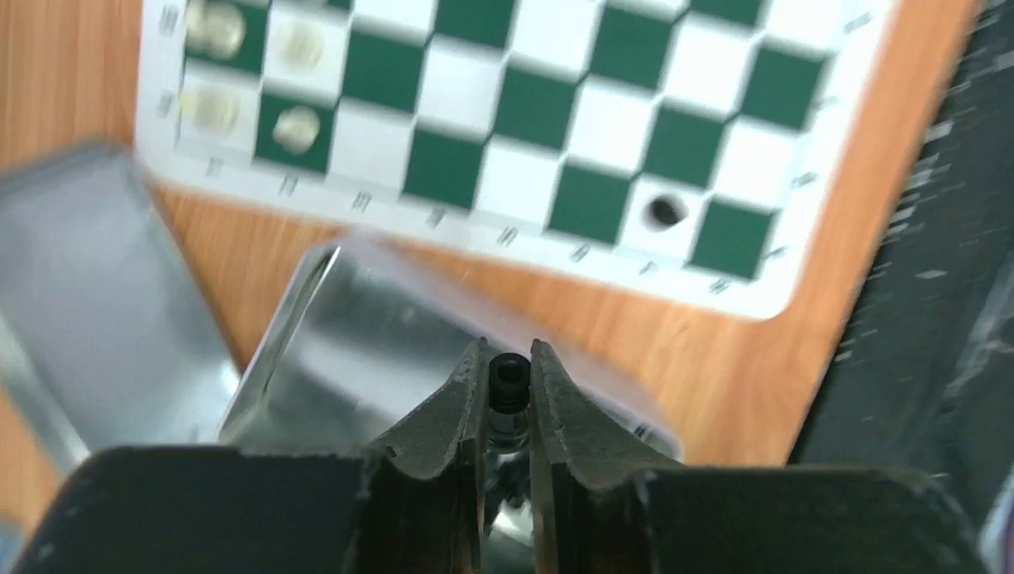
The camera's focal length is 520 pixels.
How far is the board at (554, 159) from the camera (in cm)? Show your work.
Physical span ~ 34.2 cm
Edges: (140, 159), (838, 159)
Span in pixels = 838 - 140 = 698 px
Distance from the camera = focal length * physical span / span in pixels = 520 * 34.2 / 698 = 25.5 cm
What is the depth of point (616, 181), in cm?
25.3
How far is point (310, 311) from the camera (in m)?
0.268
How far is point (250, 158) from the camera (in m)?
0.251
